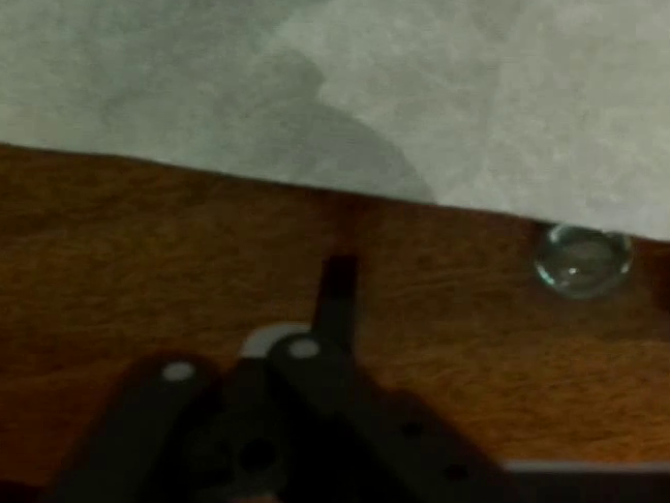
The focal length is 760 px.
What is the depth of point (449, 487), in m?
0.08
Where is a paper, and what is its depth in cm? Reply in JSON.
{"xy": [225, 6], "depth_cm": 14.3}
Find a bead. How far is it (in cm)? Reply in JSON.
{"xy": [582, 263], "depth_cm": 16.2}
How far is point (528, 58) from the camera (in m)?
0.14
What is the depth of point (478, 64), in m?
0.14
